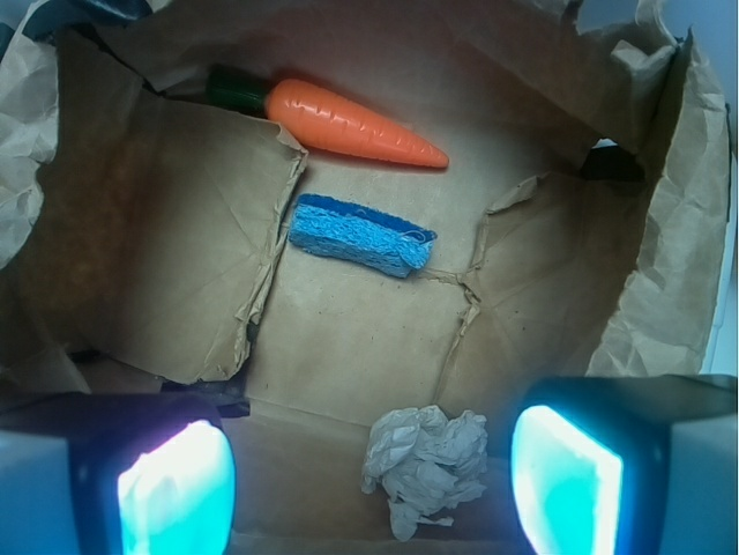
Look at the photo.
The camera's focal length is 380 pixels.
(1) Out of the crumpled off-white paper wad @ <427, 467> and the blue rectangular sponge @ <361, 234>, which is closer in?
Solution: The crumpled off-white paper wad is closer to the camera.
(2) Let me know the depth of point <420, 193>. Use cm.
Solution: About 20.2 centimeters.
(3) Tell me the distance between the camera and point <547, 305>. Use cm.
Solution: Roughly 19.3 centimeters.
(4) If I'm looking through this camera, how far away is point <357, 54>, in cm?
Solution: The camera is 17.9 centimeters from point <357, 54>.
(5) Find the depth of point <355, 56>. Use cm.
Solution: Depth: 17.9 centimeters.
